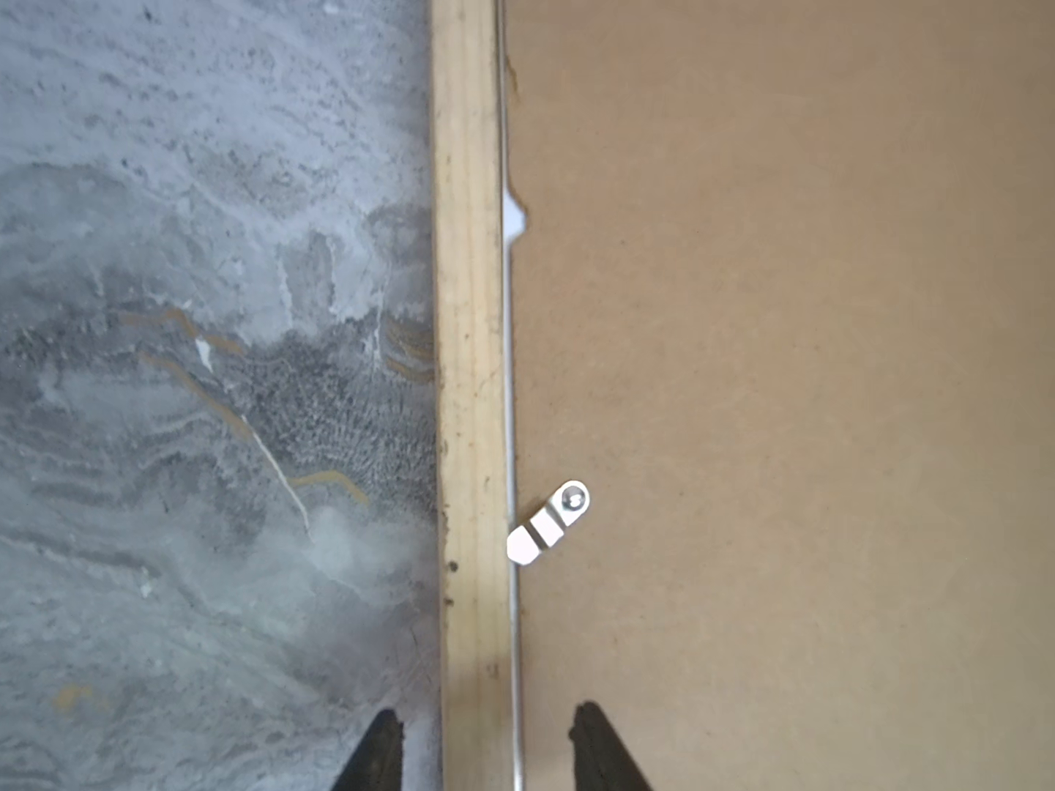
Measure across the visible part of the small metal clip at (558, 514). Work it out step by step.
Real size ≈ 2.5 cm
Opposite edges: (509, 559), (586, 489)
Apparent size = sqrt((586 - 509)^2 + (559 - 489)^2) = 104 px
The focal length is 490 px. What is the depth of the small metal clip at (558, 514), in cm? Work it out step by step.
Distance = focal length * real size / apparent size = 490 * 2.5 / 104 = 11.8 cm
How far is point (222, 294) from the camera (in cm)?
12.1
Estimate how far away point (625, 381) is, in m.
0.122
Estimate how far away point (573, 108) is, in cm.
12.1
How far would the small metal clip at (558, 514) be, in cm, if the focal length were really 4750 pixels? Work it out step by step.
Distance = focal length * real size / apparent size = 4750 * 2.5 / 104 = 114.2 cm
